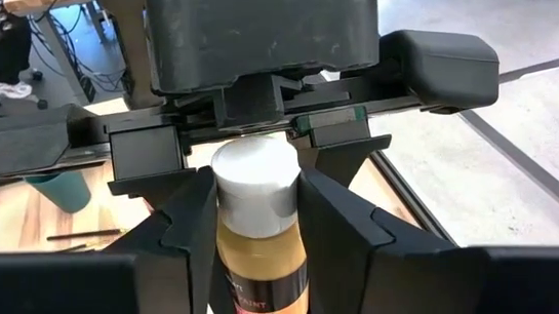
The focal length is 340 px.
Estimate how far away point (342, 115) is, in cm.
12.7
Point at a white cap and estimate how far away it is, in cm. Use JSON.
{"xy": [256, 169], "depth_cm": 9.9}
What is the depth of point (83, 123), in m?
0.116
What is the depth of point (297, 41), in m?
0.065
